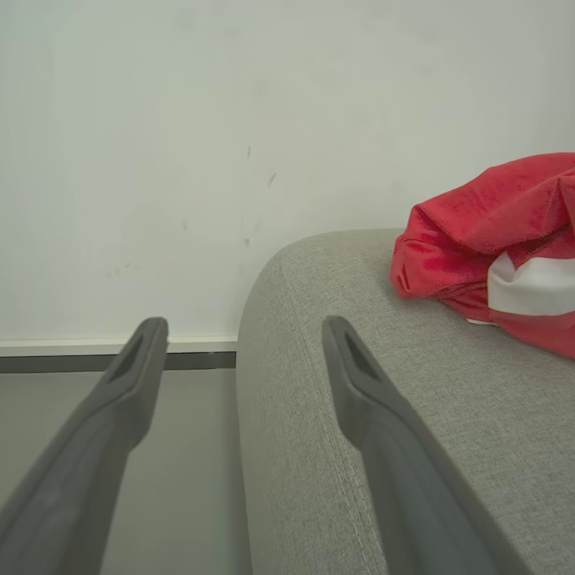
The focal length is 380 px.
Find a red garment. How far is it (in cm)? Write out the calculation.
Location: (540, 244)
Endpoints: (507, 330), (571, 153)
Size in the image = sqrt((571 - 507)^2 + (330 - 153)^2) = 188 px
Real size: about 11.0 cm
Distance = focal length * real size / size in the image = 380 * 11.0 / 188 = 22.2 cm
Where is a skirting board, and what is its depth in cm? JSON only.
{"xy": [25, 348], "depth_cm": 62.7}
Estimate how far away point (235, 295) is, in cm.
62.1
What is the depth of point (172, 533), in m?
0.479
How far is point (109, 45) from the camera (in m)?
0.424
